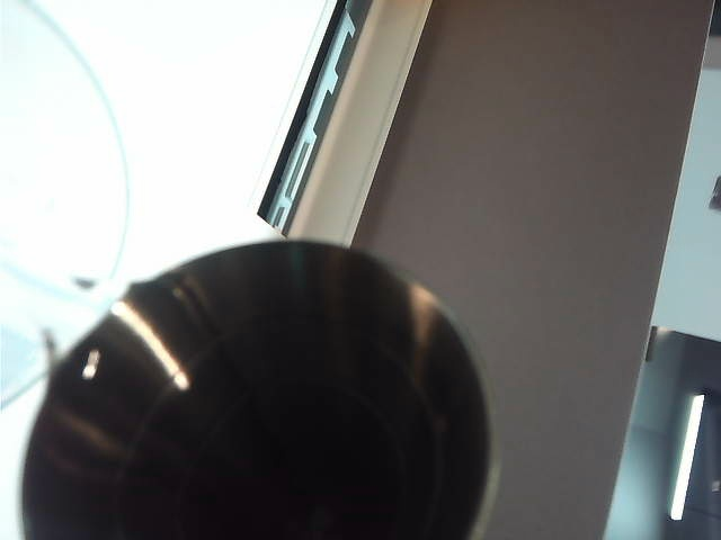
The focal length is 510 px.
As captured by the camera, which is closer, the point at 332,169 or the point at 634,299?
the point at 634,299

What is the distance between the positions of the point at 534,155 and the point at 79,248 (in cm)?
42.3

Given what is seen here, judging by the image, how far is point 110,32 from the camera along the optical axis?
0.981ft

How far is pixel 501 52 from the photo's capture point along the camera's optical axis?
57.4 cm

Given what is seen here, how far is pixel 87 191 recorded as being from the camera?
307mm

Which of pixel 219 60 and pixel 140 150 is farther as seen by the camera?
pixel 219 60

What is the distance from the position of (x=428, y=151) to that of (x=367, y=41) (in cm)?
15.2

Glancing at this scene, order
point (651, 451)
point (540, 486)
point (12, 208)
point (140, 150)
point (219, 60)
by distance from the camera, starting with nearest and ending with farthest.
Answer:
point (12, 208) < point (140, 150) < point (219, 60) < point (540, 486) < point (651, 451)

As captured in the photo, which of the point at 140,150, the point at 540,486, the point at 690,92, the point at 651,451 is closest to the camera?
the point at 140,150

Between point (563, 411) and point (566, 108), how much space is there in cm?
30.6

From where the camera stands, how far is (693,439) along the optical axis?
107.0cm

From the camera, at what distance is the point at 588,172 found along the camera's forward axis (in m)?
0.512

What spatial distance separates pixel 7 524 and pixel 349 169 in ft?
1.361

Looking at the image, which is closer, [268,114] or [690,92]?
[268,114]

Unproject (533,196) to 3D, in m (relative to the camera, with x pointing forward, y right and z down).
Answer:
(0.520, 0.168, -0.073)

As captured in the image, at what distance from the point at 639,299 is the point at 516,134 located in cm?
20.6

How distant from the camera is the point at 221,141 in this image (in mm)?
404

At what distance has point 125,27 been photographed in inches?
12.08

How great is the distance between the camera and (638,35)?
21.09 inches

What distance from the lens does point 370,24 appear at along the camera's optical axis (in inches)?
23.52

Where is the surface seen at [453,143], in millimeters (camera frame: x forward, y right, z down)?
(560, 94, -137)

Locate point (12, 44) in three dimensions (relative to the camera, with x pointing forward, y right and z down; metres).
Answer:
(0.251, -0.174, -0.110)

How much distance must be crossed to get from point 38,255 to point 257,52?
237mm
